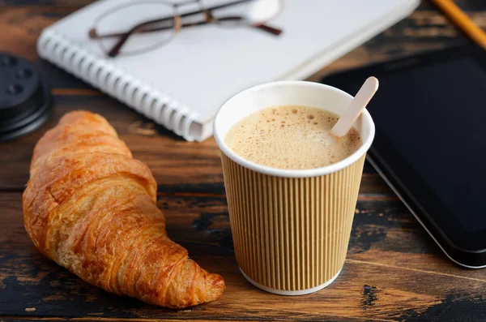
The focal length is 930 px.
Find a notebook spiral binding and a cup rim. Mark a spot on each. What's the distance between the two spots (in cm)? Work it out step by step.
Notebook spiral binding: at (117, 83), depth ≈ 63.3 cm
Cup rim: at (292, 171), depth ≈ 42.9 cm
Offset in the image plane ≈ 12.3 cm
Depth offset = 63.3 − 42.9 = 20.4 cm
Total distance = √(offset in the image plane² + depth offset²) = √(12.3² + 20.4²) = 23.8 cm
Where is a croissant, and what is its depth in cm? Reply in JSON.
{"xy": [107, 216], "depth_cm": 47.7}
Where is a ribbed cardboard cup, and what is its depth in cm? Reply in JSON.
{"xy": [290, 199], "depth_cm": 44.1}
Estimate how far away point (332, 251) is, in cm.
47.3
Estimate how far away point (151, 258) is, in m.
0.469
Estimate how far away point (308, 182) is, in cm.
43.3
